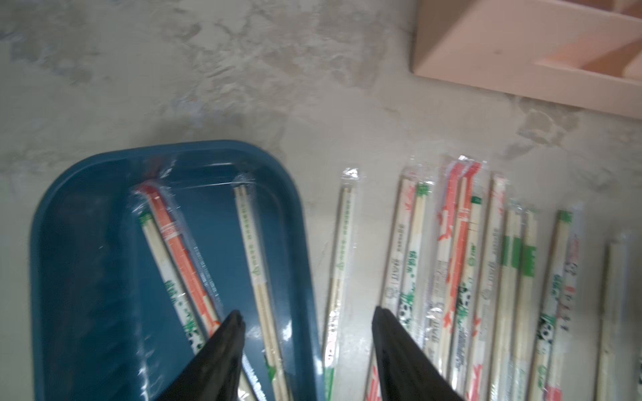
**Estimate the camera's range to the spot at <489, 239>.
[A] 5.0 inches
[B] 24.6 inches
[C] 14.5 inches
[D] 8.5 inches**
[D]

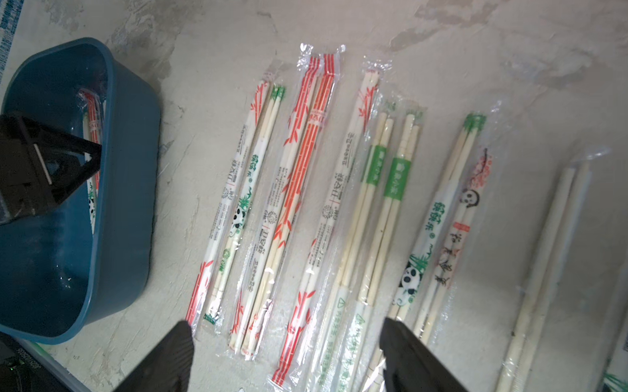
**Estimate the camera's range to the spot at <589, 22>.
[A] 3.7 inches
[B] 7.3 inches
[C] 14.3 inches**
[B]

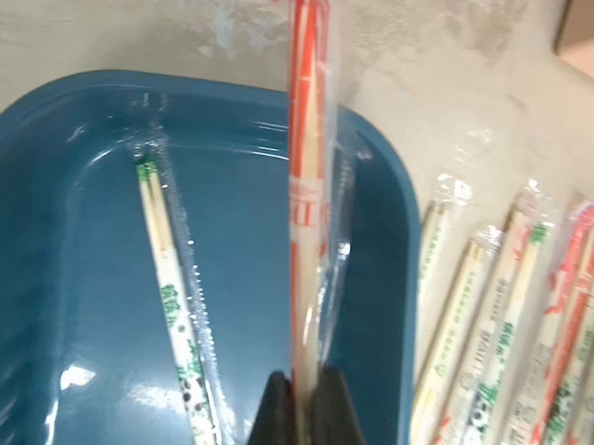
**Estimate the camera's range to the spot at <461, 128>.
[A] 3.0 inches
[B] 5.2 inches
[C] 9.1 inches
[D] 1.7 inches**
[C]

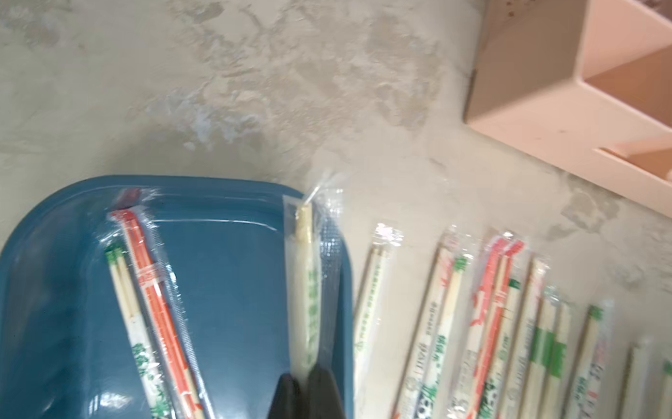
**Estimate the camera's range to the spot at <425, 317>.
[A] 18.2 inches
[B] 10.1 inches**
[B]

